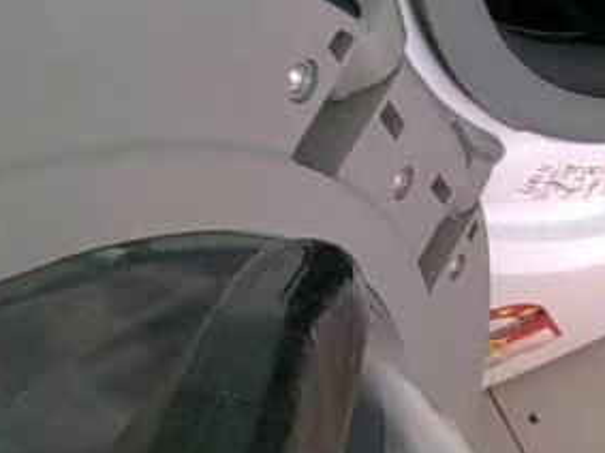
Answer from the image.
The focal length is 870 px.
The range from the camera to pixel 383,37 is 9.2 in.
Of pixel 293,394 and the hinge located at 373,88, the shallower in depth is pixel 293,394.
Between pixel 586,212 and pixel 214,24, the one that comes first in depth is pixel 214,24.
